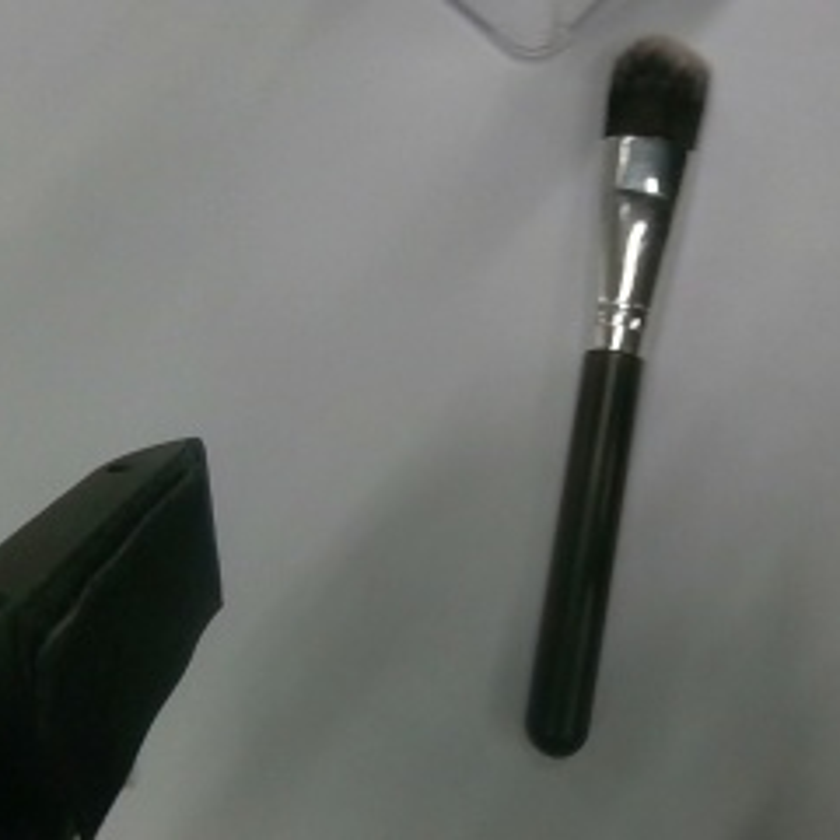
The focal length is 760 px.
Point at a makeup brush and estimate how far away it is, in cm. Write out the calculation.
Position in the image: (603, 470)
Edges: (536, 746), (666, 44)
Apparent span = √((666 − 536)² + (746 − 44)²) = 714 px
True span ≈ 13.8 cm
Depth = focal length × true span / apparent span = 760 × 13.8 / 714 = 14.7 cm
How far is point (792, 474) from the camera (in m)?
0.148
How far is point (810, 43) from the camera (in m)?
0.160
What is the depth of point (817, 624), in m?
0.144
